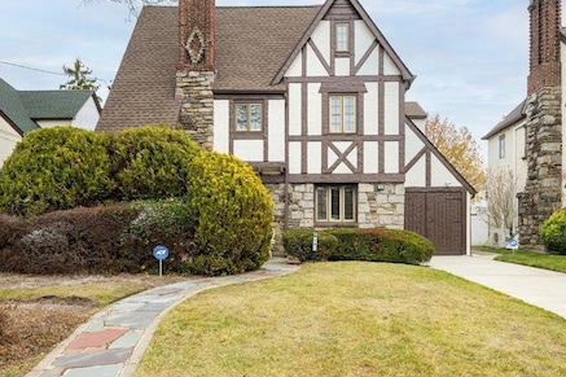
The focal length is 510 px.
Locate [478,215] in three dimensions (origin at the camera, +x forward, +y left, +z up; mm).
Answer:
(26963, -10403, -1435)

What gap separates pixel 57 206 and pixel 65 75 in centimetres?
3319

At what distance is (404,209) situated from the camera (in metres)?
17.0

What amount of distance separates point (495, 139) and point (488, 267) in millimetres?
15773

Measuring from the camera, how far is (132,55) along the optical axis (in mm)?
17954

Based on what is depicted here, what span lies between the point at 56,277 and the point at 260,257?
403cm

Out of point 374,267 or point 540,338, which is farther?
point 374,267

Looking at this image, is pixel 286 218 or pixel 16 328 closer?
pixel 16 328

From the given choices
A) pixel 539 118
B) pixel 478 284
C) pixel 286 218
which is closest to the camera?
pixel 478 284

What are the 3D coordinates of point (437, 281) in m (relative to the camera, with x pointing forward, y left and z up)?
(9.39, -2.84, -1.71)

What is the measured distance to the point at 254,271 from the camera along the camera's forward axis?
10.9m

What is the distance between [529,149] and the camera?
20.7 m

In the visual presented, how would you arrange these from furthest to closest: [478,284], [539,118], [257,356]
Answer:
[539,118], [478,284], [257,356]

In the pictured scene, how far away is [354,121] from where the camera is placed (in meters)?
15.9

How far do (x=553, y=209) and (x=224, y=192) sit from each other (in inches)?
560

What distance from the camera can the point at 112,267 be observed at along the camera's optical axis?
10155mm

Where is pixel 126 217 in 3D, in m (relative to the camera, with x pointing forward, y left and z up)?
(10.11, 3.09, -0.56)

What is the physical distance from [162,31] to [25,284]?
12.5m

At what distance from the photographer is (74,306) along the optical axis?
716cm

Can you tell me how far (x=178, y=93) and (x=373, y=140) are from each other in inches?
249

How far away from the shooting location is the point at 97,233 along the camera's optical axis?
9999mm

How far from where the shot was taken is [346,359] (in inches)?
187
